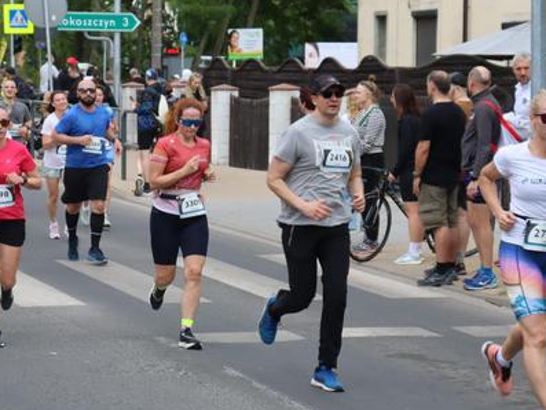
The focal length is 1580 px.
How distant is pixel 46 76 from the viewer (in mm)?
31216

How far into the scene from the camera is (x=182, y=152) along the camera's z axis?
10.9 metres

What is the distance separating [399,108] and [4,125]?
5369 millimetres

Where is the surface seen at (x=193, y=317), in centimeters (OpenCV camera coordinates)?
(-52, 74, 1038)

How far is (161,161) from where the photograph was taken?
10788mm

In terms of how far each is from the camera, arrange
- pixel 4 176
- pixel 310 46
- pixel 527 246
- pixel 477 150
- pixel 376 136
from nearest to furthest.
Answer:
1. pixel 527 246
2. pixel 4 176
3. pixel 477 150
4. pixel 376 136
5. pixel 310 46

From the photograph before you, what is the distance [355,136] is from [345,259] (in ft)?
2.39

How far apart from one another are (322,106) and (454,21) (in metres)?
26.2

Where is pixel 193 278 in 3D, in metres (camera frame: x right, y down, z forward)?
(-0.54, 0.49, 10.60)

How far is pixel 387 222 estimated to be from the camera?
16.5 meters

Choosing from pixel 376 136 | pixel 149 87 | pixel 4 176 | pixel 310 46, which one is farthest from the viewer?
pixel 310 46

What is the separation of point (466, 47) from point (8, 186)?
48.9 ft

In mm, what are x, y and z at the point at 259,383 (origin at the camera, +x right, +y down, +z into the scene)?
(-79, 1029, 9128)

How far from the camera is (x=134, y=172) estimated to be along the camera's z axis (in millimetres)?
29661

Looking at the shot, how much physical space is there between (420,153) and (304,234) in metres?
5.29

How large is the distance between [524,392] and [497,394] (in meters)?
0.20

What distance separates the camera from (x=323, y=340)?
9.05 meters

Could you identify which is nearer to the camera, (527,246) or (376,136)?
(527,246)

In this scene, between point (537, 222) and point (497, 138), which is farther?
point (497, 138)

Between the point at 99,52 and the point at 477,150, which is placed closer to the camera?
the point at 477,150

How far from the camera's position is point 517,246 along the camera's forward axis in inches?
322

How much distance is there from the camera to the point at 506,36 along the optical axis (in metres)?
24.3

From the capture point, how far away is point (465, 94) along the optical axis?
48.5 ft
